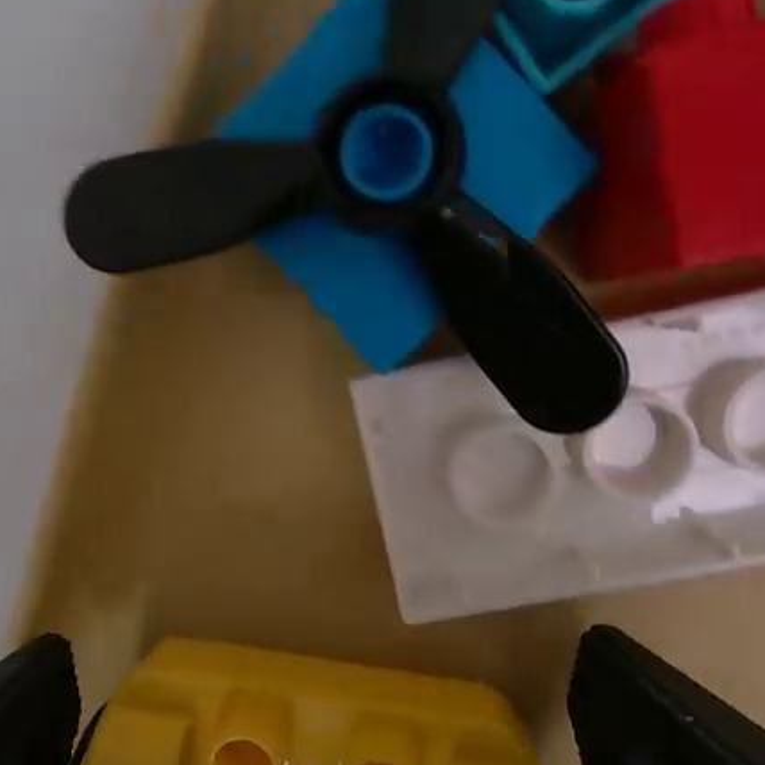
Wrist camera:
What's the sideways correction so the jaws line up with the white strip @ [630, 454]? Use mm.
36 mm right.
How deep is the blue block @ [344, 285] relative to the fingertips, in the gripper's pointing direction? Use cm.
0.6 cm.
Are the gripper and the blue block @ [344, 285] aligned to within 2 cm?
No.
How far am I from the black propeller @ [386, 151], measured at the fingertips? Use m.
0.066 m.
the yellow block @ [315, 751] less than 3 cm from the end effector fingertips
Yes.
